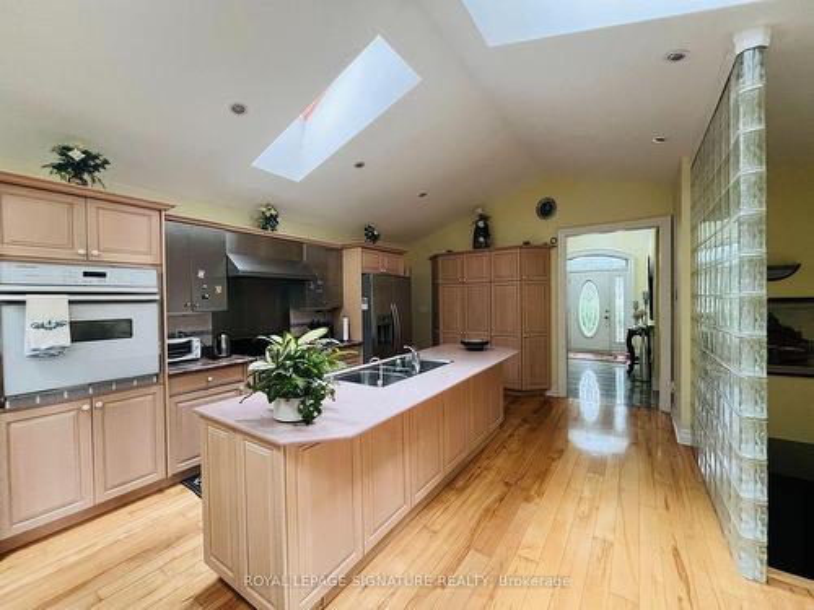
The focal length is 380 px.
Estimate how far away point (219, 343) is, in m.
3.42
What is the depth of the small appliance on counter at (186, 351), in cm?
312.3
